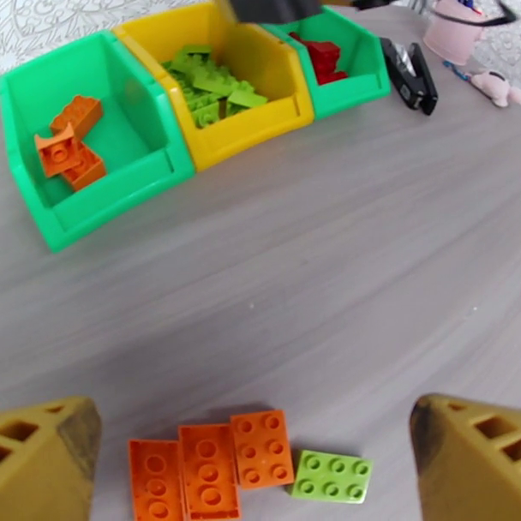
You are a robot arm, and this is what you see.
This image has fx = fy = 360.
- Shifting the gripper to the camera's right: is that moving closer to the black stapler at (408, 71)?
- yes
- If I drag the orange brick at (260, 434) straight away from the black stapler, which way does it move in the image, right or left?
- left
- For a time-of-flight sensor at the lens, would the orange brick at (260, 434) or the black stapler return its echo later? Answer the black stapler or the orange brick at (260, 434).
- the black stapler
